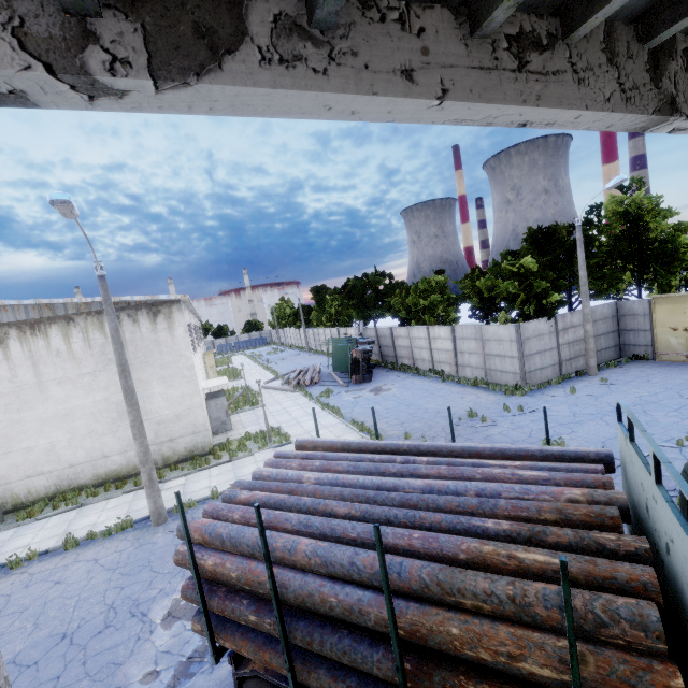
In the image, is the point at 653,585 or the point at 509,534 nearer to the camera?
the point at 653,585

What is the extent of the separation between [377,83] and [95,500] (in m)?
18.0

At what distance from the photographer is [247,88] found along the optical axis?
200 cm

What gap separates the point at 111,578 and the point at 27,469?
911 cm

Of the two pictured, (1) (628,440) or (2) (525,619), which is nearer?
(2) (525,619)

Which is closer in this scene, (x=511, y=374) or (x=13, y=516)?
(x=13, y=516)

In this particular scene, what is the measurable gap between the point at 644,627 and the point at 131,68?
4.84 metres

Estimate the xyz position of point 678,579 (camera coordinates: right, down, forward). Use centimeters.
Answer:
(298, 210, 306)

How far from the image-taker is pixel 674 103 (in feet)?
11.5

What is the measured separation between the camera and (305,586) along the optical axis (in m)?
3.87

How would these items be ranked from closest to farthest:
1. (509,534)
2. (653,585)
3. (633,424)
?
1. (653,585)
2. (509,534)
3. (633,424)

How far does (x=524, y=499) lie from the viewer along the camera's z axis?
4203 millimetres

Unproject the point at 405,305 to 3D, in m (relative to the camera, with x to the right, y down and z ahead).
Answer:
(5.63, -3.48, 31.34)

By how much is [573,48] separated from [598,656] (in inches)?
193

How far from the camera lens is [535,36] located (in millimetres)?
2779

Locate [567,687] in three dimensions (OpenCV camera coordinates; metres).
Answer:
(1.71, 2.63, 2.64)

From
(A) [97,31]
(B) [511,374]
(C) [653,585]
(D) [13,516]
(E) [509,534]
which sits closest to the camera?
(A) [97,31]

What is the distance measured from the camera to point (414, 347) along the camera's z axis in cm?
2906

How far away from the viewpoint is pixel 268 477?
20.2ft

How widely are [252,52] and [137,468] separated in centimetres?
1877

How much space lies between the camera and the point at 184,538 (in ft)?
16.5

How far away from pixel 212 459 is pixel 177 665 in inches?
429

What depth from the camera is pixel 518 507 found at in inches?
155
